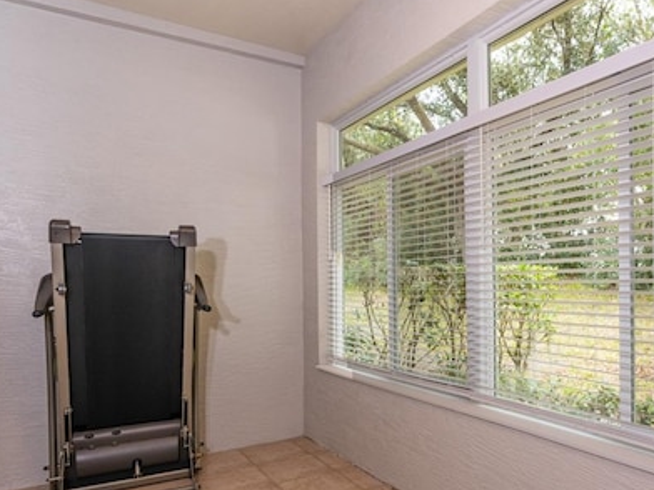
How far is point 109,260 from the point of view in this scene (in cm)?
296

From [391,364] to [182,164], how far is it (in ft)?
6.36

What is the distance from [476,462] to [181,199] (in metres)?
2.54

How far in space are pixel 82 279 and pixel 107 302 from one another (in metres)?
0.17

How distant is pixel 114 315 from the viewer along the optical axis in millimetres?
2958

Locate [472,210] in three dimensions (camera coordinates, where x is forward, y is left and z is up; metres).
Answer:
(2.28, -0.67, 0.15)

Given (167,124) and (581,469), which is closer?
(581,469)

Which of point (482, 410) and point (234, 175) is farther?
point (234, 175)

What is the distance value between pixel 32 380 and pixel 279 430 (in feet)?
5.17

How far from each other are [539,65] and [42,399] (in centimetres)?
324

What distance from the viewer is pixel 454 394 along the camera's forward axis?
92.7 inches

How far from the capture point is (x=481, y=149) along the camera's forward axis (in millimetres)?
2254

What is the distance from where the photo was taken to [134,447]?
9.46 feet

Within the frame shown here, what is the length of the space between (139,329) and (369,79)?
1934 millimetres

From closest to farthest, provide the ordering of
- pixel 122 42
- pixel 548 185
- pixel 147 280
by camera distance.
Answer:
pixel 548 185
pixel 147 280
pixel 122 42

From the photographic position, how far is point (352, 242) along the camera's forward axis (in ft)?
11.3

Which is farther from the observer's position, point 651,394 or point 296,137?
point 296,137

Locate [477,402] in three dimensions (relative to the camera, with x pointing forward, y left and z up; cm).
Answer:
(220, -69, -72)

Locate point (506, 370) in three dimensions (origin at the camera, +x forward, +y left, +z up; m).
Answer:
(2.09, -0.78, -0.55)

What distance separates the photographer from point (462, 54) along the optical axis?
2475 mm

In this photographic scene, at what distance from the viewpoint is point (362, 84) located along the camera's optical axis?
3.17 meters

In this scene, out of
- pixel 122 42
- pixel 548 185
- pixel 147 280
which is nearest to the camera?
pixel 548 185

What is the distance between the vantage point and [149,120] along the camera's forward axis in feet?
11.8
